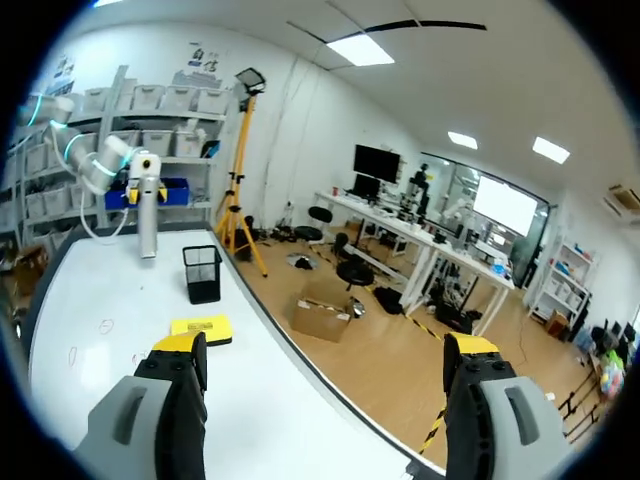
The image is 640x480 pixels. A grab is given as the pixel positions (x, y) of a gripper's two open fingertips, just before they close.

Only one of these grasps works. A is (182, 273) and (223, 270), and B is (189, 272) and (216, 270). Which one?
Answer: A

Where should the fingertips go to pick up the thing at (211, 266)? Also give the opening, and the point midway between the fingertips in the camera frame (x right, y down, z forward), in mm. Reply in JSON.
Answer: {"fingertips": [[182, 273], [223, 269]], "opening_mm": 90, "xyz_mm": [-244, 54, 369]}

